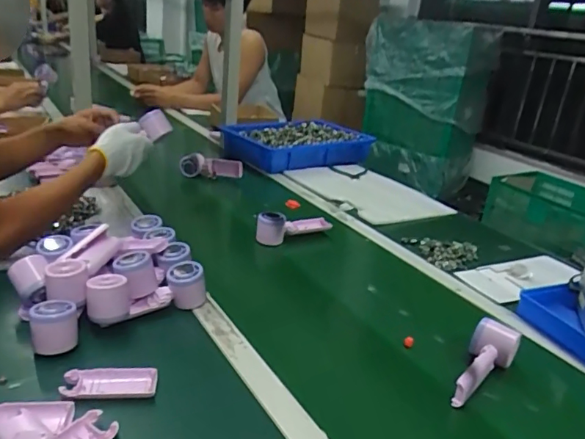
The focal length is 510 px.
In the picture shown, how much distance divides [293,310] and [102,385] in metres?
0.56

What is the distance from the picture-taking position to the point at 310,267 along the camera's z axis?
41.50 inches

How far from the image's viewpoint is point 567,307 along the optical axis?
872 millimetres

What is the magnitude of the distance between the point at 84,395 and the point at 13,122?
4.089 feet

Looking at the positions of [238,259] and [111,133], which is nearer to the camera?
[111,133]

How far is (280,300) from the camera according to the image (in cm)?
112.7

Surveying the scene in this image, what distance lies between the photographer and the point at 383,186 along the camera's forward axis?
1467 millimetres

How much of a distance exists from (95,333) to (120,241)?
0.627 ft

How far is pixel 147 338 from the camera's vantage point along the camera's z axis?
709 millimetres

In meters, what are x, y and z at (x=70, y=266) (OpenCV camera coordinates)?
(-0.313, 0.067, 0.715)

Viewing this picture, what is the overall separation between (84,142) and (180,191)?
310mm

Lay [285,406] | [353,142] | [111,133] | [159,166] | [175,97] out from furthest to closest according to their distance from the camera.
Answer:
[175,97] > [353,142] > [159,166] > [111,133] > [285,406]

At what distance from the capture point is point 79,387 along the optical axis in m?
0.60

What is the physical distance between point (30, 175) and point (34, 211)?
0.47m

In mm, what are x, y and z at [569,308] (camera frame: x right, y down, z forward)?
(476, 153, 874)

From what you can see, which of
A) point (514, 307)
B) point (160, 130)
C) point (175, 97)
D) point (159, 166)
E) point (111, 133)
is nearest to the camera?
point (514, 307)

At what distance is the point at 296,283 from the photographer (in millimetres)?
1074

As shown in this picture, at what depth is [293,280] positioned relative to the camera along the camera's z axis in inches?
42.31

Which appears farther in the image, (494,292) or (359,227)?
(359,227)

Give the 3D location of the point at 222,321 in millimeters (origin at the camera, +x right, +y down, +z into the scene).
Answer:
(-104, 152, 752)

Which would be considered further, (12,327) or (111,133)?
(111,133)

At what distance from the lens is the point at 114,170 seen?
3.305ft

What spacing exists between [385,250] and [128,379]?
582mm
